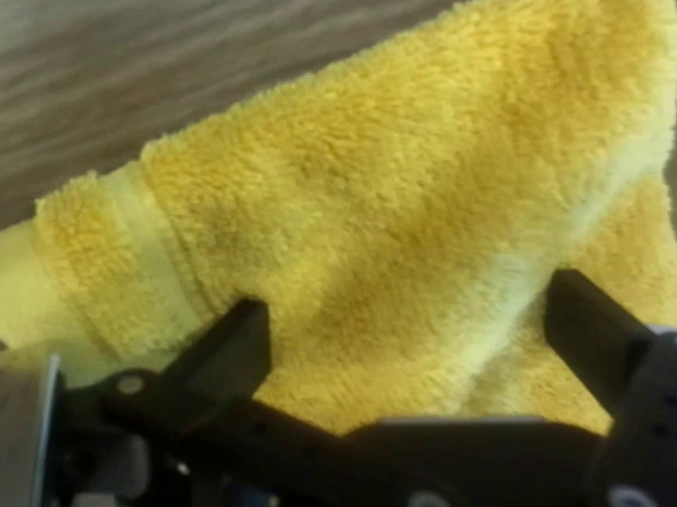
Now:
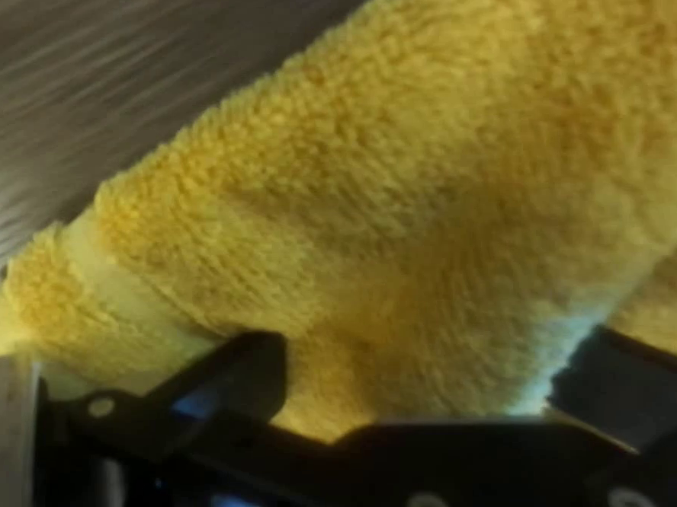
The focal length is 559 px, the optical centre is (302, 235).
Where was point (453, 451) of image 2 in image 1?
on the gripper
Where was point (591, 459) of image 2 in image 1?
on the gripper
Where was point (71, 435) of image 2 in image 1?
on the gripper
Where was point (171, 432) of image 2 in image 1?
on the gripper
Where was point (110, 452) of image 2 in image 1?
on the gripper
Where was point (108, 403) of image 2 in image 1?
on the gripper
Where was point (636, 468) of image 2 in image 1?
on the gripper
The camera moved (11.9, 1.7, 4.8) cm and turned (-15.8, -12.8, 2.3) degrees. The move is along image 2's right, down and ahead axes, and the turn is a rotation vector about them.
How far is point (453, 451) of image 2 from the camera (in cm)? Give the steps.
Same point in image 1: it moves with the camera, so can't triangulate
Depth ≈ 8.2 cm
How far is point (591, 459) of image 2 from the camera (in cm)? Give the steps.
Same point in image 1: it moves with the camera, so can't triangulate
Depth ≈ 8.0 cm
